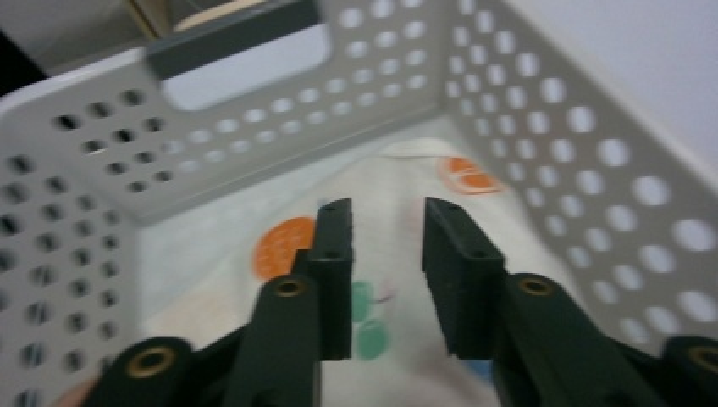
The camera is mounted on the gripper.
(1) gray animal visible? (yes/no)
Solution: no
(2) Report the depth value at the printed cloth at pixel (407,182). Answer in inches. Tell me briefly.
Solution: About 7.4 in from the camera.
